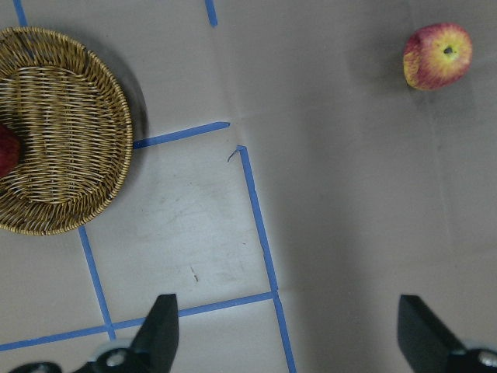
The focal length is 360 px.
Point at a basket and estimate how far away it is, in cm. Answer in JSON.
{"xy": [64, 105], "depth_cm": 46.4}
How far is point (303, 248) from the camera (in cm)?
47.8
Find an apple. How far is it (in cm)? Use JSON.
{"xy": [439, 50], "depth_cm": 38.7}
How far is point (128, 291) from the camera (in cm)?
49.4
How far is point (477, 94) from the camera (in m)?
0.450
